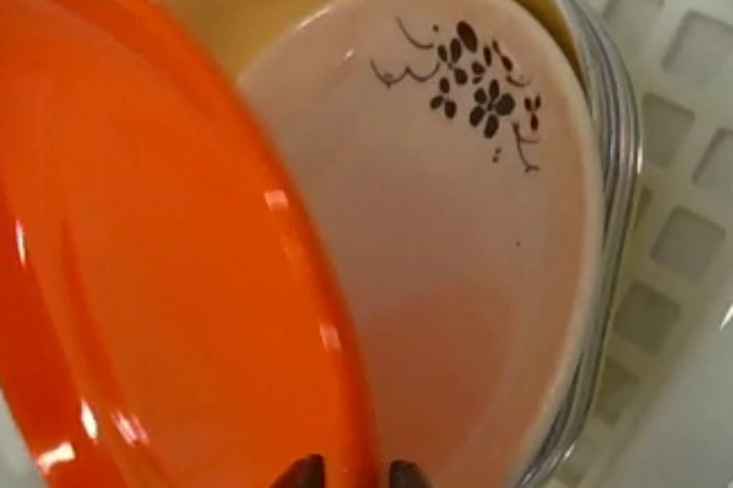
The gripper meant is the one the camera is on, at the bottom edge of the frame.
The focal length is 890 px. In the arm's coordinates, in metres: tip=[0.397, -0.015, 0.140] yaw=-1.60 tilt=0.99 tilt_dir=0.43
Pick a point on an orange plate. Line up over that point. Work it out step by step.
Orange plate: at (141, 298)
Spot straight below the gripper: (509, 445)
Offset right in the picture ≈ -0.075 m
Offset up in the picture ≈ 0.033 m
Picture right, in the arm's axes = (cos(yaw), sin(yaw)) = (cos(-1.60), sin(-1.60)) = (-0.029, -1.000)
Picture up, in the arm's axes = (-sin(yaw), cos(yaw)) = (1.000, -0.029)
Move = offset right × picture right + offset up × picture up = -0.075 × (-0.029, -1.000) + 0.033 × (1.000, -0.029) = (0.035, 0.074) m
Target = tip + move = (0.397, -0.015) + (0.035, 0.074) = (0.432, 0.059) m
Length of the move = √(0.035² + 0.074²) = 0.082 m
Lined up to begin with (within 0.02 m)? 0.082 ≥ 0.02, so no
